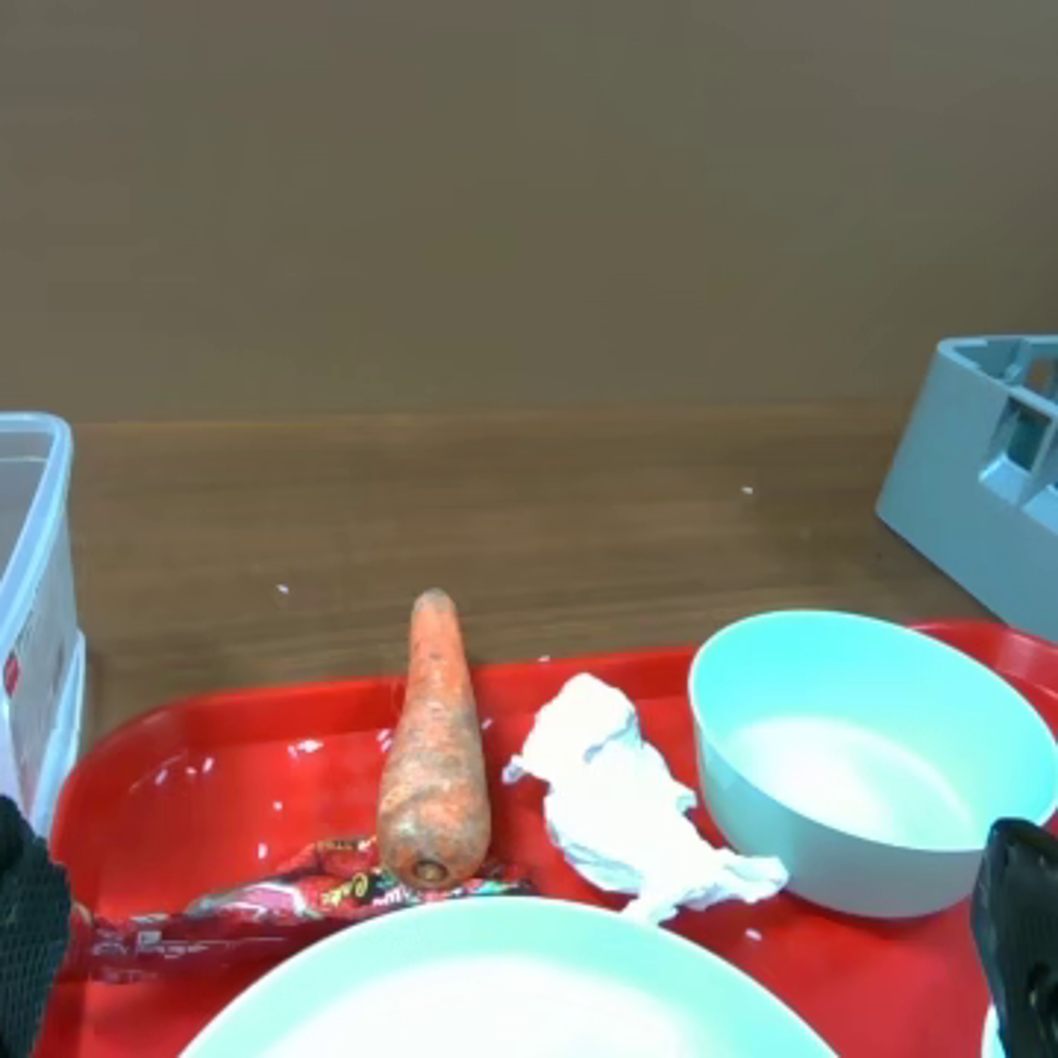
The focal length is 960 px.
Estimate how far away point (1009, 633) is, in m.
0.420
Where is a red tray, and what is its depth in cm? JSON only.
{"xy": [239, 777], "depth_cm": 33.1}
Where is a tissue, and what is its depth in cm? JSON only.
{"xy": [618, 806], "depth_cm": 29.7}
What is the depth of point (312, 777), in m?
0.334
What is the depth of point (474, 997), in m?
0.257
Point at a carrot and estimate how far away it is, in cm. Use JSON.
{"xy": [436, 803], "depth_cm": 28.5}
